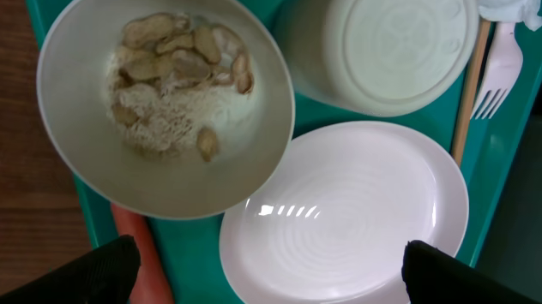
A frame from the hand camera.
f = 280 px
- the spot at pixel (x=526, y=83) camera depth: 0.181 m
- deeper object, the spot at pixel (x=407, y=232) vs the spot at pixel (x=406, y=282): The spot at pixel (x=407, y=232)
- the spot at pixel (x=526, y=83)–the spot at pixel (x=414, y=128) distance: 0.073 m
